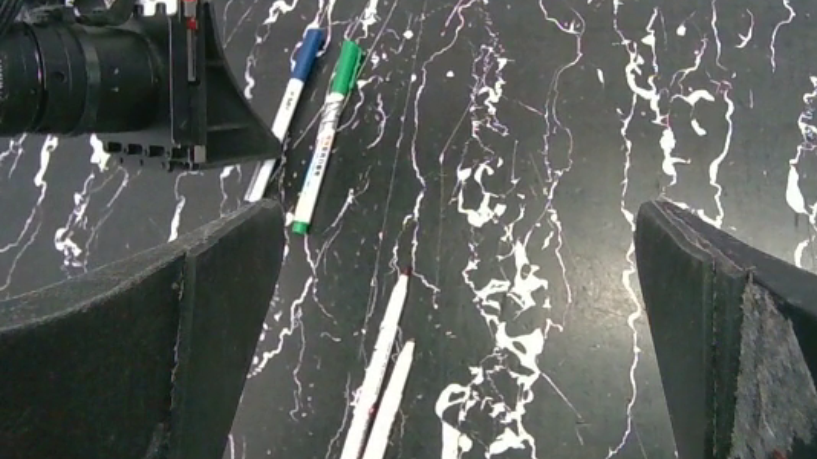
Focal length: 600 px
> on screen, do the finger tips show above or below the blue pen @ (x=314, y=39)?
The finger tips appear below the blue pen @ (x=314, y=39) in the image.
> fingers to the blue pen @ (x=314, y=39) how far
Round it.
Distance is 0.33 meters.
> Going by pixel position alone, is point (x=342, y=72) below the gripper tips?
No.
